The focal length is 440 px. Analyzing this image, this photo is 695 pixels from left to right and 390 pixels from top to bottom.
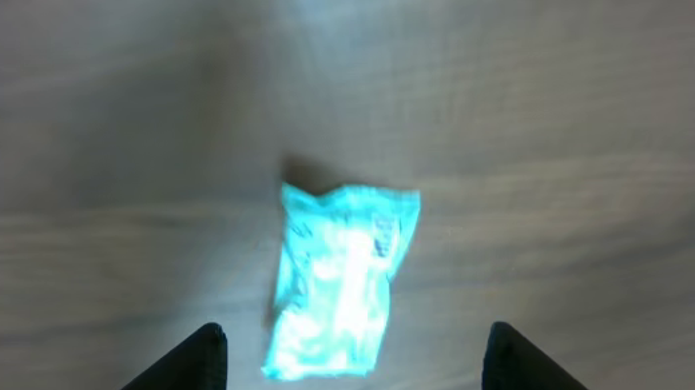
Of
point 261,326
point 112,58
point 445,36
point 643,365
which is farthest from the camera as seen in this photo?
point 643,365

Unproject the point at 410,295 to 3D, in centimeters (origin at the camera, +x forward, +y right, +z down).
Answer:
(29.8, 4.3, 6.9)

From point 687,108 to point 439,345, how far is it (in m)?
0.231

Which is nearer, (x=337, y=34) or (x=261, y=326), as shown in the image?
(x=337, y=34)

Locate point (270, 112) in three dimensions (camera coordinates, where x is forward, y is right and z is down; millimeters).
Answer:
(236, -42, -45)

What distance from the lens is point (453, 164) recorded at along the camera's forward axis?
10.47 inches

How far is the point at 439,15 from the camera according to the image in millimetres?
231

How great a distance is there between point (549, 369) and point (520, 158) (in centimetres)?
22.2

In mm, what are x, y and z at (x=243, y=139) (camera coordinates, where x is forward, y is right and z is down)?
(239, -57, -31)

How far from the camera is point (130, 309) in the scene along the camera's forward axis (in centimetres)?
26.7

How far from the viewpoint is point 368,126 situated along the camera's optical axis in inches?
9.75

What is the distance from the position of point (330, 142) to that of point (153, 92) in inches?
3.80

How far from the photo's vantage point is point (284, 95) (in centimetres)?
23.4

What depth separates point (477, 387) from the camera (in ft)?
1.126

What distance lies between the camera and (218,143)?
0.237 metres

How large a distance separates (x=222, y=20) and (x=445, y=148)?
142 mm

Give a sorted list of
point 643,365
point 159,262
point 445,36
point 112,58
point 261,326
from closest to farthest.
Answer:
point 112,58 → point 445,36 → point 159,262 → point 261,326 → point 643,365

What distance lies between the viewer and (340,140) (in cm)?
24.8

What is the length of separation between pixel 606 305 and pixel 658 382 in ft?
0.392

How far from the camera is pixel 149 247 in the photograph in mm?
253

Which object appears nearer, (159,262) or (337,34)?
(337,34)

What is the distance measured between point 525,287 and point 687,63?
0.579ft

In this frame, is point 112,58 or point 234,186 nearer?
point 112,58
